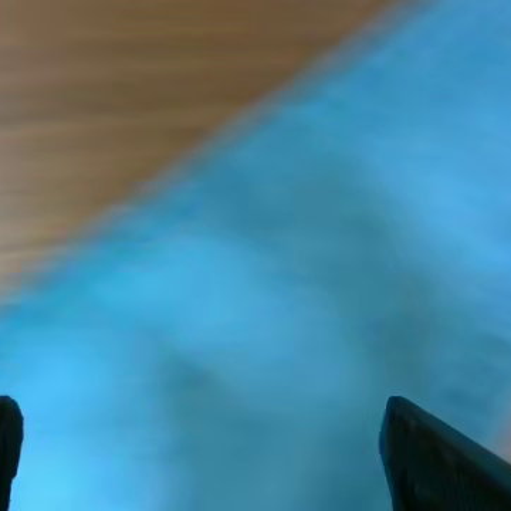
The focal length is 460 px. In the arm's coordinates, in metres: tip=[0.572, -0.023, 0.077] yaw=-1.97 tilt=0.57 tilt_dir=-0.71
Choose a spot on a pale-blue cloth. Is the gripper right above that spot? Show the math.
Pale-blue cloth: pixel (378, 250)
Going straight down, the gripper lands at: (159, 361)
Gap right in the picture ≈ 0.095 m
Gap up in the picture ≈ 0.047 m
Picture right, in the arm's axes = (cos(yaw), sin(yaw)) = (cos(-1.97), sin(-1.97)) = (-0.389, -0.921)
Picture up, in the arm's axes = (-sin(yaw), cos(yaw)) = (0.921, -0.389)
Move = gap right × picture right + gap up × picture up = 0.095 × (-0.389, -0.921) + 0.047 × (0.921, -0.389) = (0.006, -0.106) m
Target = tip + move = (0.572, -0.023) + (0.006, -0.106) = (0.578, -0.129) m
Length of the move = √(0.006² + (-0.106)²) = 0.106 m
Lined up (within 0.02 m)? 0.106 ≥ 0.02, so no
